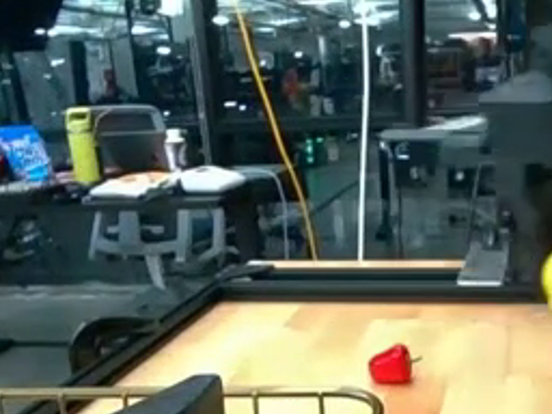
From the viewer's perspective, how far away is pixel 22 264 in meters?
3.730

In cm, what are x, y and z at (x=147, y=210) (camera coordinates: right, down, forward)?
(-35.7, 1.6, 213.6)

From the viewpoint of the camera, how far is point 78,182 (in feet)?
7.839

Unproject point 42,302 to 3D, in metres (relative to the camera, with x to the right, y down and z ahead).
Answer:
(-1.071, 0.461, 3.506)

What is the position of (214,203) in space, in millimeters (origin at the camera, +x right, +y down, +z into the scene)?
(-169, -5, 2130)

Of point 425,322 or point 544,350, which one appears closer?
point 544,350

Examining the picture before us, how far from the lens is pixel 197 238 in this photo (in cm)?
292.5

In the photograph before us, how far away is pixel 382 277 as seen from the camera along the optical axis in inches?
32.45

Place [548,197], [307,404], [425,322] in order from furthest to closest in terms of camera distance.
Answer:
[425,322] > [307,404] > [548,197]

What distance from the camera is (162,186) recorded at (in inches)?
85.39

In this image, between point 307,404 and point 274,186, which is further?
point 274,186

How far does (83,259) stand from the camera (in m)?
3.616

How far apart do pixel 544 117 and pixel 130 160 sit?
2174 millimetres

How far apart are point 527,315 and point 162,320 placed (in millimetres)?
371

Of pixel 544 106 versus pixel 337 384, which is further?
pixel 337 384

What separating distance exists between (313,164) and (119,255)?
3.535 ft

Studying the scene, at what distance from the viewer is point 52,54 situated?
12.513 ft

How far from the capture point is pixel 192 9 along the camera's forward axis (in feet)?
11.076

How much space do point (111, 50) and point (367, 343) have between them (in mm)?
3310

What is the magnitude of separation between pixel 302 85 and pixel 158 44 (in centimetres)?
72.2

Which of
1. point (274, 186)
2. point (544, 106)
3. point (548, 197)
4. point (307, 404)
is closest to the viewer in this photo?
point (544, 106)

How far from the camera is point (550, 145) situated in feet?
0.990

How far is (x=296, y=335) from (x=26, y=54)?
3481mm
